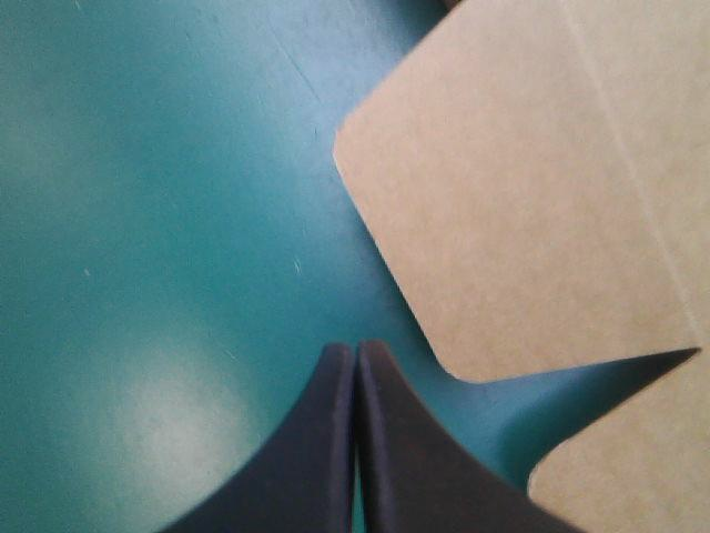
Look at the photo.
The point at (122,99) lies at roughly 28.4 cm from the camera.
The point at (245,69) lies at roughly 28.3 cm from the camera.
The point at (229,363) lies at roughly 26.4 cm from the camera.
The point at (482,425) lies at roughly 25.4 cm from the camera.
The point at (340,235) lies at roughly 26.9 cm from the camera.
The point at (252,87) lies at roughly 28.1 cm from the camera.
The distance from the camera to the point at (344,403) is 9.0 cm.
